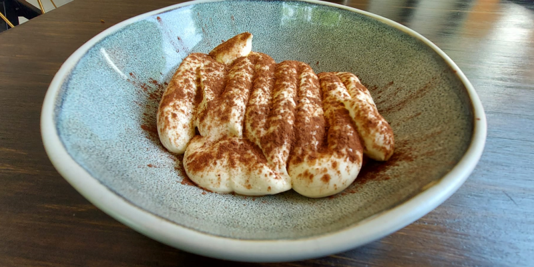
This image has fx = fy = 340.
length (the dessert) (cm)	12
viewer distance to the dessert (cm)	17
